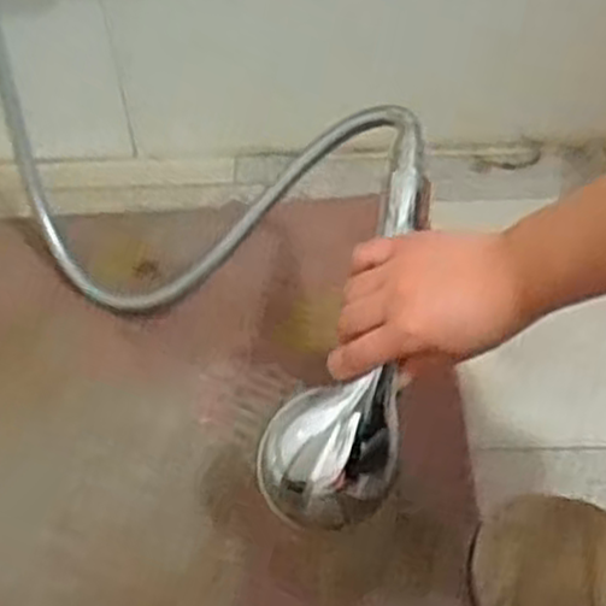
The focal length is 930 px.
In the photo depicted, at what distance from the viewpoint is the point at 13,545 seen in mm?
610

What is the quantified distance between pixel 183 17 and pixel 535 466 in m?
0.454

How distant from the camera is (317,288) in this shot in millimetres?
734

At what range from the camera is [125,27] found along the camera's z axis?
2.529 feet

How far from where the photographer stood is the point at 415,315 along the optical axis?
489mm

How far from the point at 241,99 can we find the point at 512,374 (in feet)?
1.152

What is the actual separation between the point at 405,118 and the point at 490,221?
0.237 metres

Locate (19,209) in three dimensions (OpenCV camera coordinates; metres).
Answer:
(-0.248, -0.082, 0.811)

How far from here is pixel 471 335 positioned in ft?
1.596

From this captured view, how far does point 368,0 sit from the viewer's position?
0.762m

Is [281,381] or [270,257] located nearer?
[281,381]

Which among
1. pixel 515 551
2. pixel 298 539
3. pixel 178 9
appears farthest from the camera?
pixel 178 9

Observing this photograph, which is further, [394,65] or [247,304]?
[394,65]

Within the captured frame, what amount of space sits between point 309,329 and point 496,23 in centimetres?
30.5

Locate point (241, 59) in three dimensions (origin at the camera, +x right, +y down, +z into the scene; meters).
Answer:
(-0.054, -0.212, 0.815)

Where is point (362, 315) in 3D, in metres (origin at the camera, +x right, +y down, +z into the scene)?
(0.033, 0.007, 0.517)

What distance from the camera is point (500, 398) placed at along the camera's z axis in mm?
713

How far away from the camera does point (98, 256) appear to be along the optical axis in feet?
2.557

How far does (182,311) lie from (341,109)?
0.867 ft

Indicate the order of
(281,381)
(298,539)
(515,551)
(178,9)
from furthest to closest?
(178,9)
(281,381)
(298,539)
(515,551)

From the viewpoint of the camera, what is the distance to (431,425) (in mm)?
651

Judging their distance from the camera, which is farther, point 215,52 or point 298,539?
point 215,52
